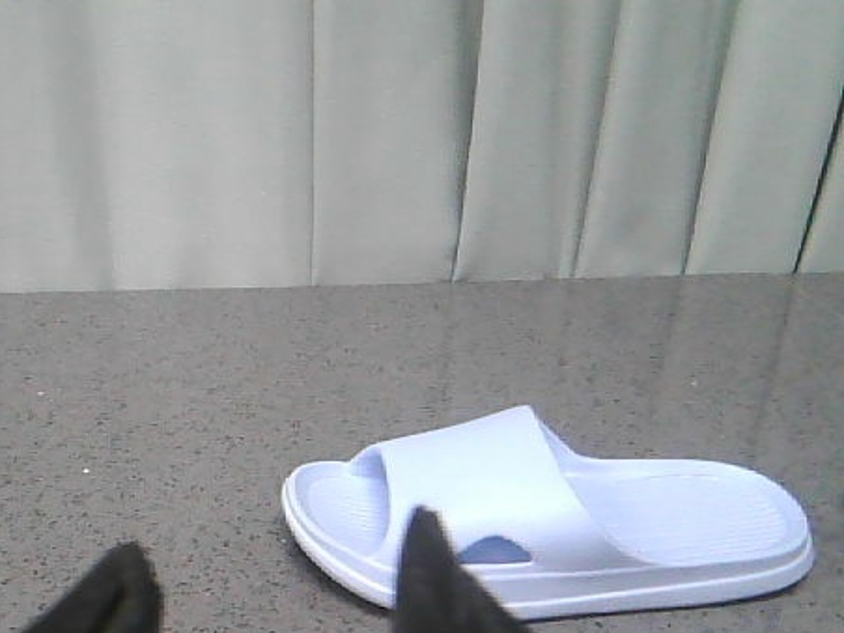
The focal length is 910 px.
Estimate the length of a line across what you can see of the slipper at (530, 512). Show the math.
Physical span ≈ 22.5 cm
Edge pixels: (294, 533), (783, 490)
Span in the image = √((783 - 294)² + (533 - 490)²) = 491 px
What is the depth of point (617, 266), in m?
0.76
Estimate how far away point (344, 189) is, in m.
0.70
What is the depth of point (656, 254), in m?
0.76
